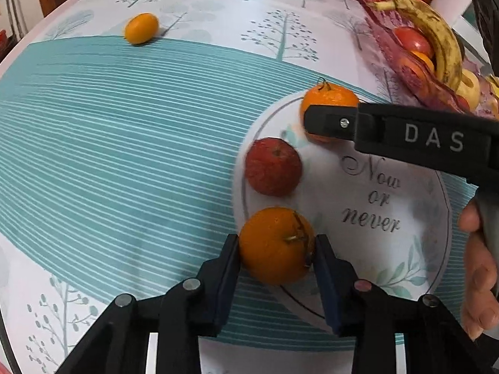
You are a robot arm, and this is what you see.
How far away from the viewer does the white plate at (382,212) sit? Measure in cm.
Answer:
around 16.1 centimetres
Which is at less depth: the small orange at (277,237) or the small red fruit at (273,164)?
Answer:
the small orange
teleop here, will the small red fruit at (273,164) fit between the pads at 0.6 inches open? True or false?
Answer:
false
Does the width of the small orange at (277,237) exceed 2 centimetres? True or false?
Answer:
true
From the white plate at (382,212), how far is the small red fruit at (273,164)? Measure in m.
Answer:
around 0.095 metres
